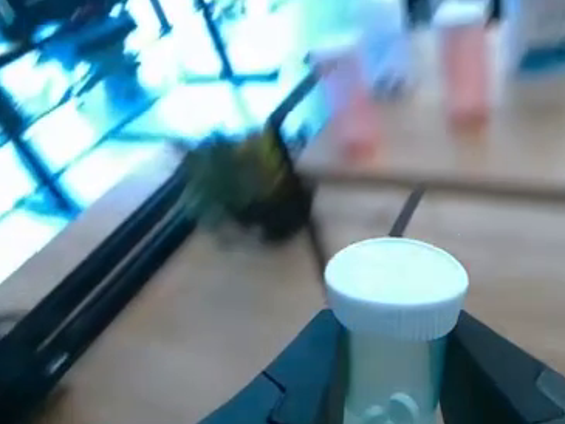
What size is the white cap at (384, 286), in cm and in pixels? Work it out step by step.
Actual span ≈ 2.5 cm
Edge pixels: (326, 281), (464, 294)
Span in pixels = √((464 - 326)² + (294 - 281)²) = 139 px
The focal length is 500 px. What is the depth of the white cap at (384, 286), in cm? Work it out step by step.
Depth = focal length × actual span / span in pixels = 500 × 2.5 / 139 = 9.0 cm
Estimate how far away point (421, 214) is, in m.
0.47
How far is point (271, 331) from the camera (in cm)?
40.1
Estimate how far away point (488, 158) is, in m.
0.26
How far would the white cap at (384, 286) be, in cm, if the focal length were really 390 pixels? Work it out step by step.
Depth = focal length × actual span / span in pixels = 390 × 2.5 / 139 = 7.0 cm
